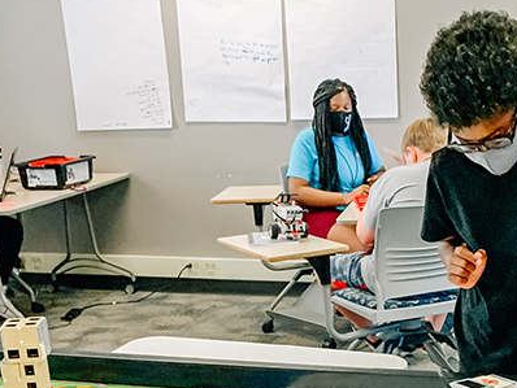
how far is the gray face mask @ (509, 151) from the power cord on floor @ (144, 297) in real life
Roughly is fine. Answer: ~3.5 m
